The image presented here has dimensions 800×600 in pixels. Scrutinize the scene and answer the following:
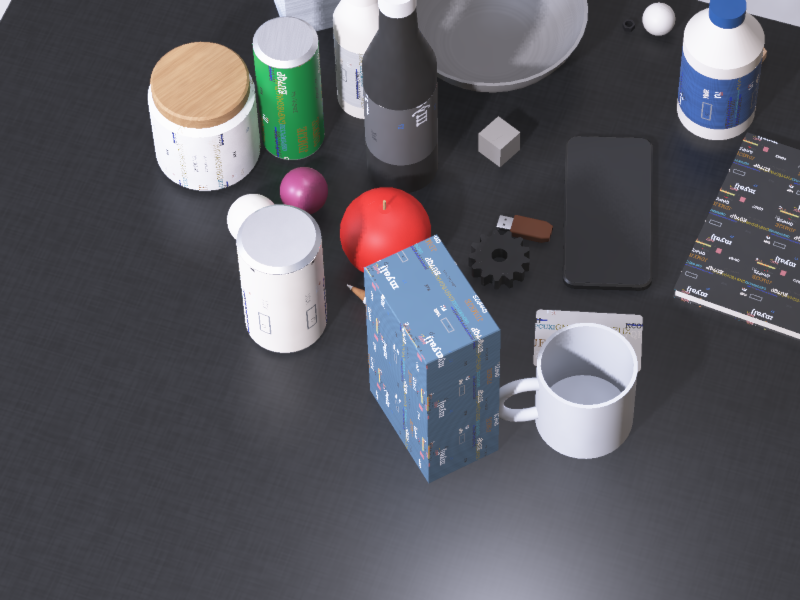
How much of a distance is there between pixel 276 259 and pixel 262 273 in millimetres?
15

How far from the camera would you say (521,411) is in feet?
7.634

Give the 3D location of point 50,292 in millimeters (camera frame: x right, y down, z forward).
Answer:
(-286, -6, 2425)

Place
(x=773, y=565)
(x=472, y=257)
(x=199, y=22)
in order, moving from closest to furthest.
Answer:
(x=773, y=565)
(x=472, y=257)
(x=199, y=22)

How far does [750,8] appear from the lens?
3.509 meters

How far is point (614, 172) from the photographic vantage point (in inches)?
97.26

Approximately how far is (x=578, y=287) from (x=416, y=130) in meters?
0.183

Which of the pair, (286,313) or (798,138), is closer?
(286,313)

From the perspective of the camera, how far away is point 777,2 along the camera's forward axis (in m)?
3.513

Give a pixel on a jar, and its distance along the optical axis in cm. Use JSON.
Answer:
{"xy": [204, 116], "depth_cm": 239.5}

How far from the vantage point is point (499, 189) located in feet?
8.114

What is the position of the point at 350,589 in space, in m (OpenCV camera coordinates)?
(-0.038, 0.221, 2.271)

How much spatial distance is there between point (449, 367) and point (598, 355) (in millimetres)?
189

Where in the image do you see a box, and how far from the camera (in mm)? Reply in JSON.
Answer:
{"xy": [433, 357], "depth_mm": 2175}

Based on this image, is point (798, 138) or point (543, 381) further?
point (798, 138)

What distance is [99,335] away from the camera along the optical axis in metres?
2.402

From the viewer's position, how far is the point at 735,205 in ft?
8.022

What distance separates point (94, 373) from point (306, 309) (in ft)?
0.602

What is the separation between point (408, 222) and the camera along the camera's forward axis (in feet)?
7.808
